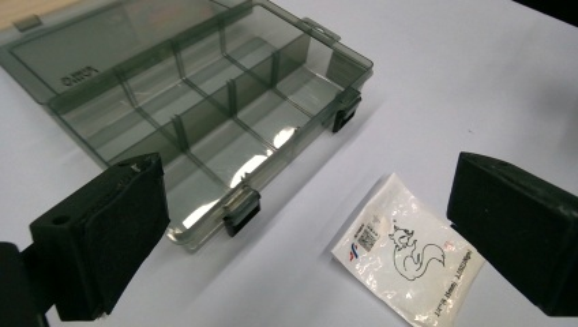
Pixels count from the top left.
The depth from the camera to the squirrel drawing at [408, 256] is 7.7 in.
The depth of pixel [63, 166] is 8.0 in.
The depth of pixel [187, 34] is 9.4 in.
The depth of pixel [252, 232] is 7.7 in.
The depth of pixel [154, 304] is 6.5 in.
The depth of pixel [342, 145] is 9.6 in.
